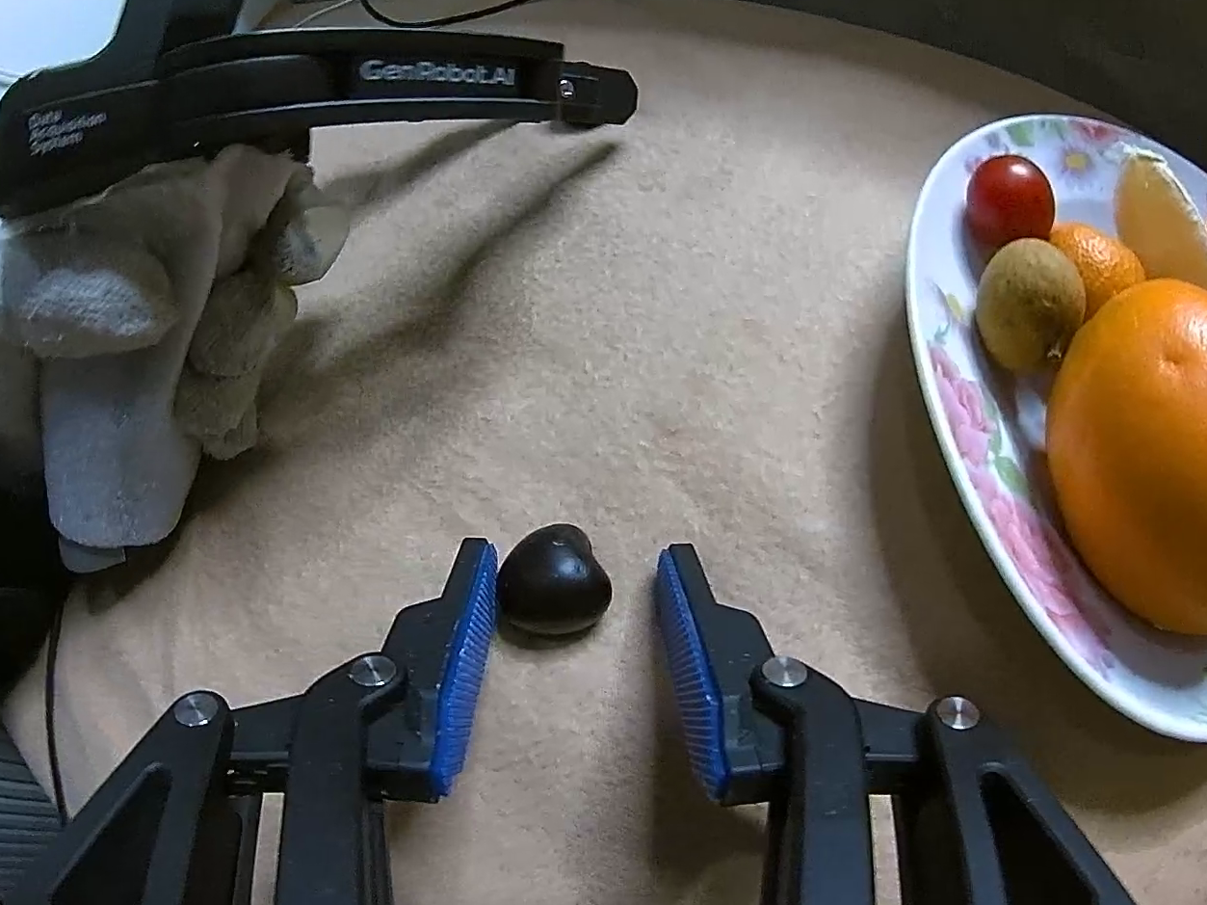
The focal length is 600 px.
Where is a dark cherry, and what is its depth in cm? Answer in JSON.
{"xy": [552, 585], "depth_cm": 11.4}
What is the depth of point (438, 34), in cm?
9.7
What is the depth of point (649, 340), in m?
0.154
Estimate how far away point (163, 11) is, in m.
0.071
